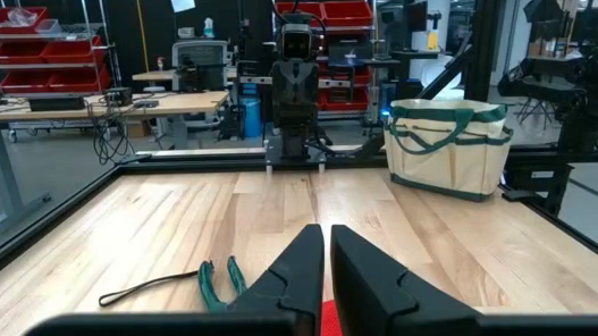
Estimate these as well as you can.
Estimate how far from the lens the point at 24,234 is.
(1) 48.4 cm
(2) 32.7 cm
1
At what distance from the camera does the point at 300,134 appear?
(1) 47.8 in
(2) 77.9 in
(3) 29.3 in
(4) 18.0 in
3
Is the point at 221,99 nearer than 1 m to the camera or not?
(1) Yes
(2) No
2
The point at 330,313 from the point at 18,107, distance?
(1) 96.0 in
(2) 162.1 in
1
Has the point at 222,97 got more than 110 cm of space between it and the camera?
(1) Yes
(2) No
1
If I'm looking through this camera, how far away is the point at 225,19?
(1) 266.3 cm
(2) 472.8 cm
2
